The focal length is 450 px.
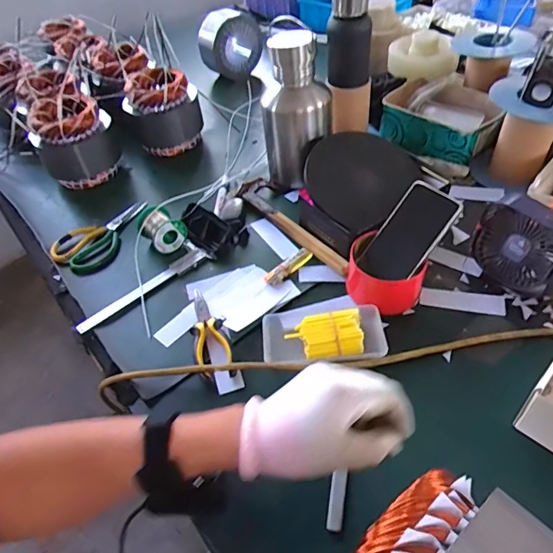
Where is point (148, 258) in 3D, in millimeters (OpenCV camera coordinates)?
(-219, -32, 771)

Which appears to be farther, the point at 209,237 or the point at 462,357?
the point at 209,237

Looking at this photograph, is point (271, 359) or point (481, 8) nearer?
point (271, 359)

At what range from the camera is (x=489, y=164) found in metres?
0.873

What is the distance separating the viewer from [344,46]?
0.791 meters

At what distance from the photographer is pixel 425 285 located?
0.658m

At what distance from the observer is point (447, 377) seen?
55.8 cm

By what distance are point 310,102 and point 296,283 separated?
331mm

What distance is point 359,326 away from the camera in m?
0.592

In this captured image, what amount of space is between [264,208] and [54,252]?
375mm

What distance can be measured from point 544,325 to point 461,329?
0.344 ft

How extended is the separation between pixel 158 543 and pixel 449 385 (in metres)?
1.005

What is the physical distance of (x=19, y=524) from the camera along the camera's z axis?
14.63 inches

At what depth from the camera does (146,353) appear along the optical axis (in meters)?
0.620

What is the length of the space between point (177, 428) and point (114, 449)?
0.167ft

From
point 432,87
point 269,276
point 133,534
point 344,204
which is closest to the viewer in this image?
point 269,276

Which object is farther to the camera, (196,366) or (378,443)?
(196,366)

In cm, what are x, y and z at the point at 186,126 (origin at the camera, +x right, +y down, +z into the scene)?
(-19.3, -32.3, 97.1)

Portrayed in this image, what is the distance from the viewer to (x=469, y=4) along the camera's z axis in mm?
1313

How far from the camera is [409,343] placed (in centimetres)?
58.6

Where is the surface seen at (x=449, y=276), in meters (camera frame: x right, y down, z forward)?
(0.260, 0.000, 0.676)

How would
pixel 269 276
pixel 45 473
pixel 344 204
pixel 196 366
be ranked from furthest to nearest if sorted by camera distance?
1. pixel 344 204
2. pixel 269 276
3. pixel 196 366
4. pixel 45 473

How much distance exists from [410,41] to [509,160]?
1.281ft
